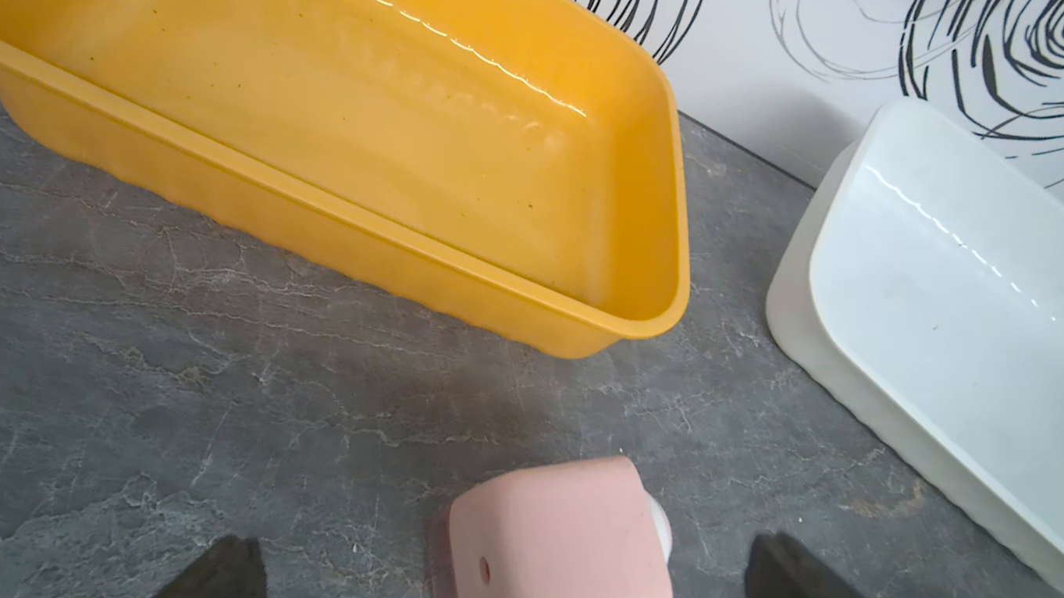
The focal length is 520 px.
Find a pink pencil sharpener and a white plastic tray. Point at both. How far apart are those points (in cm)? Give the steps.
Pink pencil sharpener: pixel (550, 546), depth ≈ 17.4 cm
White plastic tray: pixel (1055, 389), depth ≈ 47.7 cm
Gap in the image plane ≈ 49.1 cm
Depth gap = 47.7 - 17.4 = 30.3 cm
Total distance = √(gap in the image plane² + depth gap²) = √(49.1² + 30.3²) = 57.7 cm
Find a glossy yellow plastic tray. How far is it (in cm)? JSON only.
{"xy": [228, 23], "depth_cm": 31.9}
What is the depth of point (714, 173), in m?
0.493
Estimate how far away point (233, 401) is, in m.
0.226
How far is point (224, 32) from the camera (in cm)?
31.5
